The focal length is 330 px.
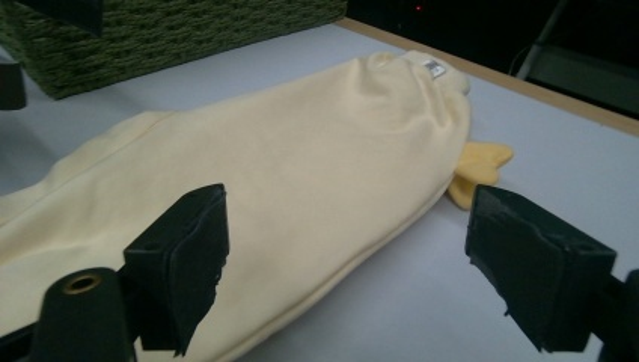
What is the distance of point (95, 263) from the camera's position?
0.405 feet

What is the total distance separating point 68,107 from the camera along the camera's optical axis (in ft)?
0.849

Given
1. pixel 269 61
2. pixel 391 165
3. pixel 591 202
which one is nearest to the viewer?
pixel 391 165

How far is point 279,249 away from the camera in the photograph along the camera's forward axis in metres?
0.155

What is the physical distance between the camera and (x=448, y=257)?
0.621ft

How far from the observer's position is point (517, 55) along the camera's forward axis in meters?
1.483

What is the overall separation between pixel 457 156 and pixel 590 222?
10.3cm

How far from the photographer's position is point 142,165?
0.165 m

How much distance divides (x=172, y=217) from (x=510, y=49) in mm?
1798

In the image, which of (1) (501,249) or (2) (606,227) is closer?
(1) (501,249)

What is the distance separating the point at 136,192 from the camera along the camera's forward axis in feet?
0.516

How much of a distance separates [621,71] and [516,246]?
68.45 inches

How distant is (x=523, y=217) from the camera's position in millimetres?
73

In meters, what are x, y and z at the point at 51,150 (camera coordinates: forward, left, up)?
(0.223, 0.183, 0.021)

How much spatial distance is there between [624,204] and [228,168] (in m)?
0.281

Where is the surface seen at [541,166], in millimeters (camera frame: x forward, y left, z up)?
(262, -180, 11)

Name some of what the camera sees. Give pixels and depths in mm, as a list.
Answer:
- folded pale-yellow fabric garment (302,187): 190 mm
- small grey tag (431,68): 272 mm

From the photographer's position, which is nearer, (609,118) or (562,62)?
(609,118)
